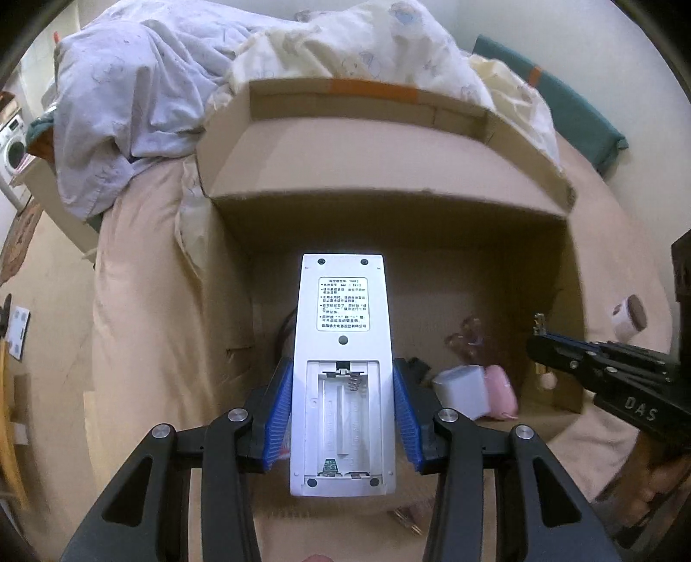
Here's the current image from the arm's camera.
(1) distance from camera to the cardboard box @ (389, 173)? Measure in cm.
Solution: It's 15.3 cm away.
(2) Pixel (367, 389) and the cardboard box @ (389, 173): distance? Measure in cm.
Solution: ~12.5 cm
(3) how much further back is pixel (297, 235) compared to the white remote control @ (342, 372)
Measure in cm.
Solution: 7.9 cm, approximately.
